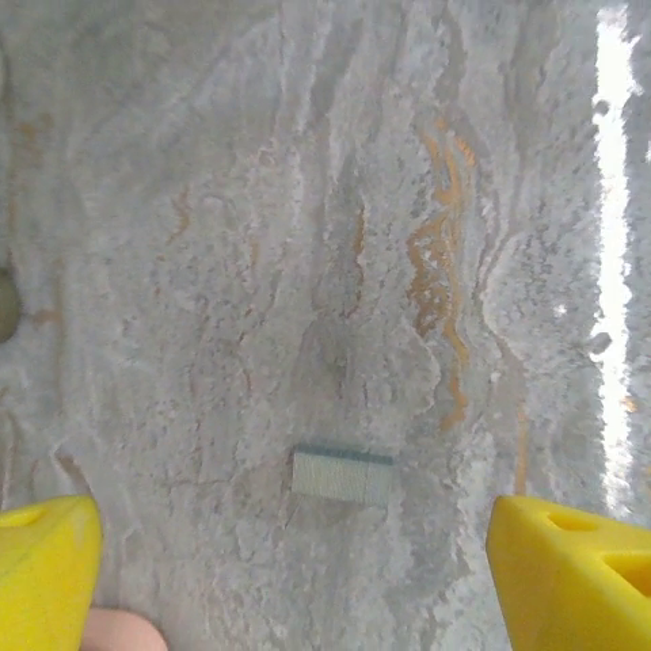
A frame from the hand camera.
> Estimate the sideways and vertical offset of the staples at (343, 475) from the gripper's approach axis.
Right 1.4 centimetres / down 2.7 centimetres
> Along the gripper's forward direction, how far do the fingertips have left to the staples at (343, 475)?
About 4.4 centimetres
